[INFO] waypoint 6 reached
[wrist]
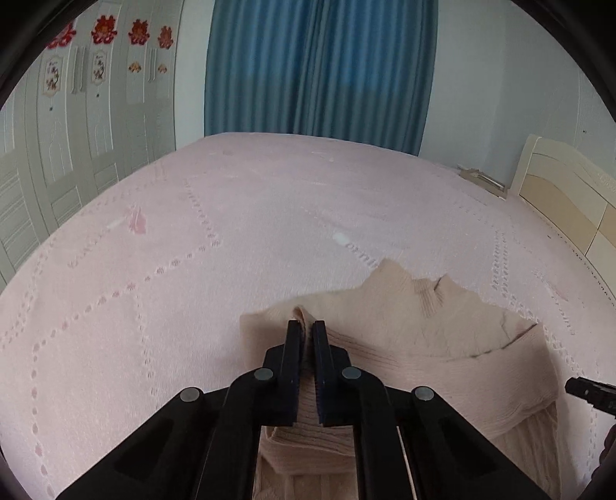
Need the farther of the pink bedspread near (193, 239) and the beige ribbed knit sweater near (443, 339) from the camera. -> pink bedspread
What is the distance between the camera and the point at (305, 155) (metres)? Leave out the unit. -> 0.844
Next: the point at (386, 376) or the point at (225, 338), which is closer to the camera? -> point at (386, 376)
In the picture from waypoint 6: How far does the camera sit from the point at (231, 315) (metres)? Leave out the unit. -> 0.247
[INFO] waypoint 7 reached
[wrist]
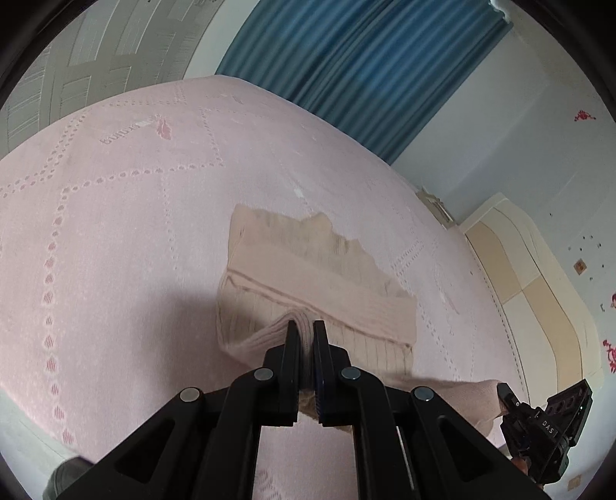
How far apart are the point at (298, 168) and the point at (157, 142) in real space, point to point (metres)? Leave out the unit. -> 0.403
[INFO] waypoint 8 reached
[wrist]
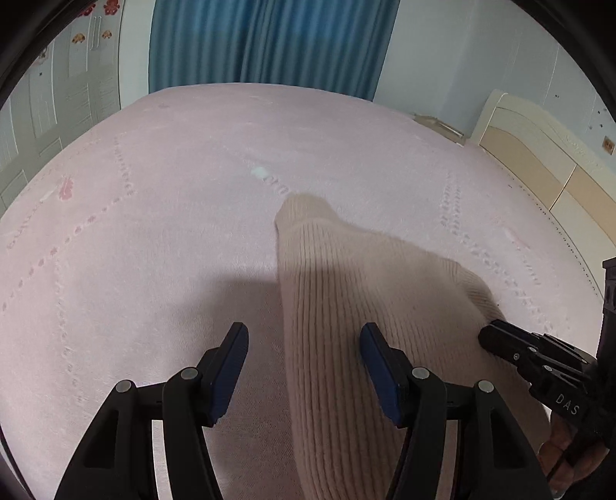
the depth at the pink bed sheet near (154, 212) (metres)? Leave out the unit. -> 0.257
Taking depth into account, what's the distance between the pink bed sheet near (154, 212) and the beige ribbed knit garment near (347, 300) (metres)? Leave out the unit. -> 0.259
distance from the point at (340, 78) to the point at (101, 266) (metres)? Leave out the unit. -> 2.054
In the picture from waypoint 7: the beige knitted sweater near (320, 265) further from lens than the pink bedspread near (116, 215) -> yes
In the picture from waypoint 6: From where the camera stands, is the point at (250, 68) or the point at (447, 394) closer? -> point at (447, 394)
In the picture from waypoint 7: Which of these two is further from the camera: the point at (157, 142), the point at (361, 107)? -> point at (361, 107)
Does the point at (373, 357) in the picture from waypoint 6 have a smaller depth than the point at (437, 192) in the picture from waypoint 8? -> yes
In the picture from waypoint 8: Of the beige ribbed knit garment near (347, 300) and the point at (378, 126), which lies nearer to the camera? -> beige ribbed knit garment near (347, 300)
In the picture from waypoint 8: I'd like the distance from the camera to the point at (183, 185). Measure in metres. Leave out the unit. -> 0.298
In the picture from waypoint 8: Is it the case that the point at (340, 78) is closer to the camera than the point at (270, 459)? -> no
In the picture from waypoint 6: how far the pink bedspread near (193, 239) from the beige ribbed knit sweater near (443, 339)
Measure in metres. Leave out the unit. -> 0.385
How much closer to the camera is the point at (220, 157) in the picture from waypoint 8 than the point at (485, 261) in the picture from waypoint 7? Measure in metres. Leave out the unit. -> 1.089
